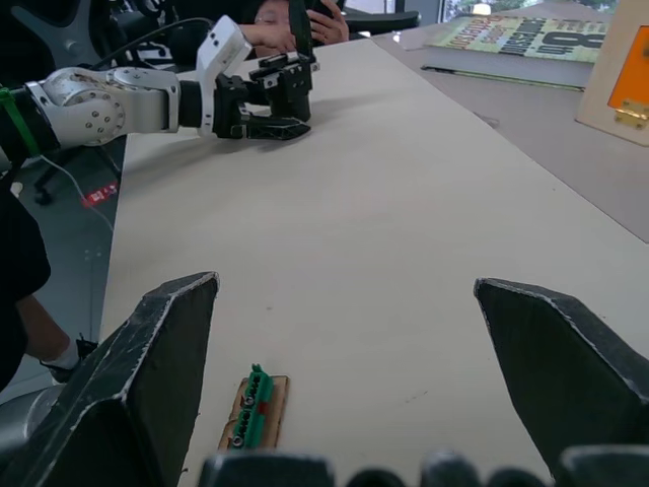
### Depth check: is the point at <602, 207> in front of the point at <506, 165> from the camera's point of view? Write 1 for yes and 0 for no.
1

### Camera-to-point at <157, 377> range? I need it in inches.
2.6

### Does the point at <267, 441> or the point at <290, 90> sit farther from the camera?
point at <290, 90>

